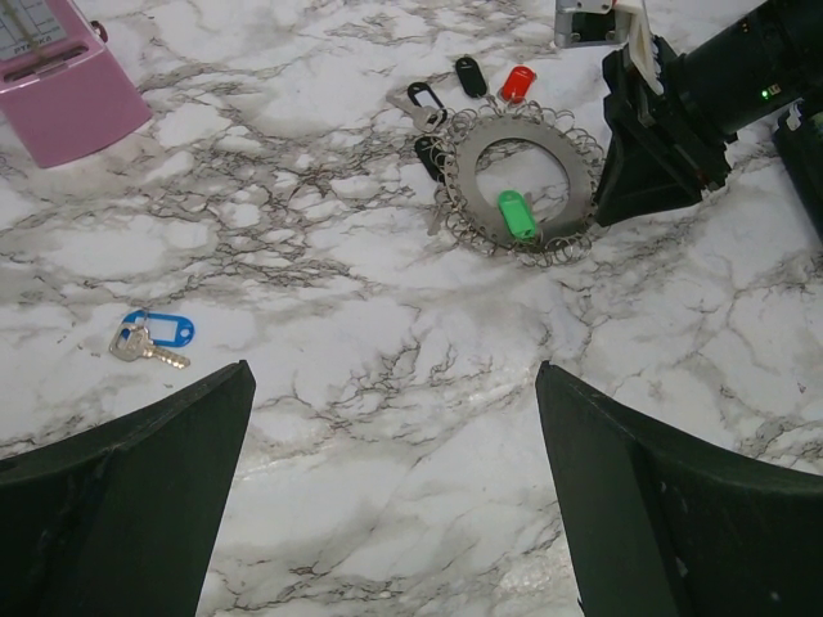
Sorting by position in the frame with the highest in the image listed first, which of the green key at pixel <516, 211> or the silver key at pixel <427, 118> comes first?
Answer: the silver key
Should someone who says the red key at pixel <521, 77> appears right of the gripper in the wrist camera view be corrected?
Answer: no
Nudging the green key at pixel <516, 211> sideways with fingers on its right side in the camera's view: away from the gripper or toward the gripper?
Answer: toward the gripper
